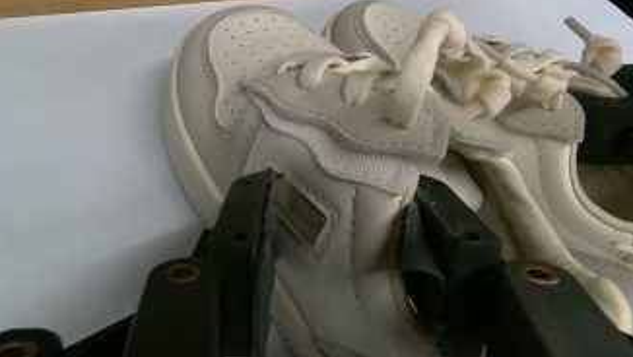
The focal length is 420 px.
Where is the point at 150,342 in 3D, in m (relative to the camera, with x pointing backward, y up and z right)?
(-0.054, -0.022, -0.022)

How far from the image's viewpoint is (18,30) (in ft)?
0.513

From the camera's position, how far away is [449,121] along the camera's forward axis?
0.102m

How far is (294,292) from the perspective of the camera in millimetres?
99

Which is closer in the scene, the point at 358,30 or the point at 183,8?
the point at 358,30

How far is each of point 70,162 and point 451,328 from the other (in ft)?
0.411

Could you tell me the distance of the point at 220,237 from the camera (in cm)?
7.4

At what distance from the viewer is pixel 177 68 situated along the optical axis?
0.468 ft

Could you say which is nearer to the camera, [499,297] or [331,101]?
[499,297]

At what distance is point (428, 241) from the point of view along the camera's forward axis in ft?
0.280

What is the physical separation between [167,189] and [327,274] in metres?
0.076

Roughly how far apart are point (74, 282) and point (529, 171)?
5.26 inches

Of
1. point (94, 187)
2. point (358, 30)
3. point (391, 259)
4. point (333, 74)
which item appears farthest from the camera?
point (358, 30)

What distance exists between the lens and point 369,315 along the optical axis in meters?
0.086

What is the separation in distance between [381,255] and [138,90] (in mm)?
122

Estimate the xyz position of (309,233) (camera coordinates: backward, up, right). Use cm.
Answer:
(-9.4, -1.2, -0.2)

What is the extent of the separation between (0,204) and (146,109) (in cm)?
5.8

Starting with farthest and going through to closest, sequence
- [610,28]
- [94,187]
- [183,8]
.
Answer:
[610,28]
[183,8]
[94,187]

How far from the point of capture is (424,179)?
9.8 centimetres

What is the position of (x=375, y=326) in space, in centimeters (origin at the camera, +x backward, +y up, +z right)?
(-8.5, -3.0, 1.2)

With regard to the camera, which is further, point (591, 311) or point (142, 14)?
point (142, 14)

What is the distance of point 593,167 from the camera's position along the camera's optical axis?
6.41 inches

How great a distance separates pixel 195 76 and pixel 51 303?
0.079 metres
